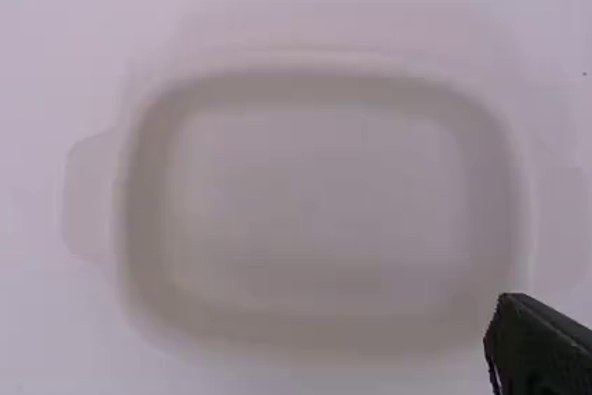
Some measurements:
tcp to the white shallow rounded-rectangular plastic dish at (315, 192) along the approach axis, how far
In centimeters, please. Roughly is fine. 18 cm.
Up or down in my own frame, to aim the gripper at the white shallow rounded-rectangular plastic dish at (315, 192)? Down.
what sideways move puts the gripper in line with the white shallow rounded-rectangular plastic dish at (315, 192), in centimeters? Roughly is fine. Right: 5 cm.
